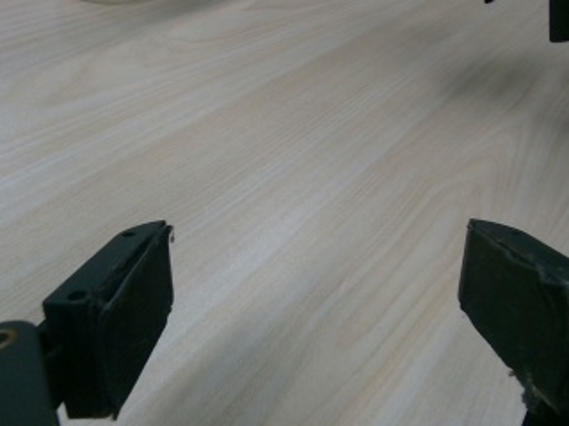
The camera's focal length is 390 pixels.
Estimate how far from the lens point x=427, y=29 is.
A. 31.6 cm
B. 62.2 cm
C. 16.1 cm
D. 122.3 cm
A

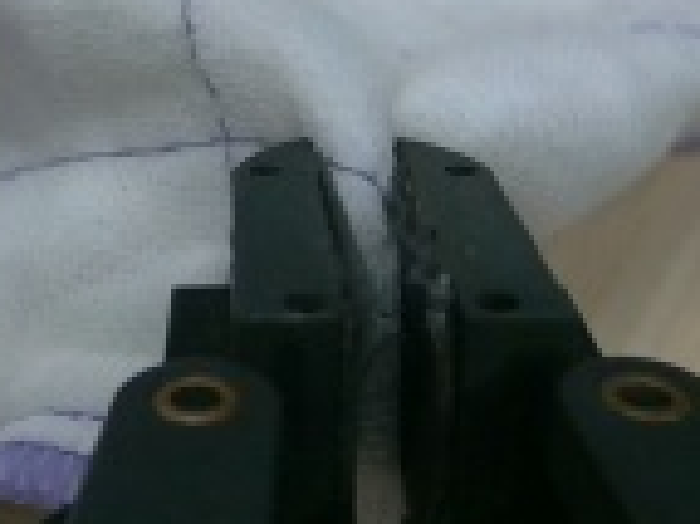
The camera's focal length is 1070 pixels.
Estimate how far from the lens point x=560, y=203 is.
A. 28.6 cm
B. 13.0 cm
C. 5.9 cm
B

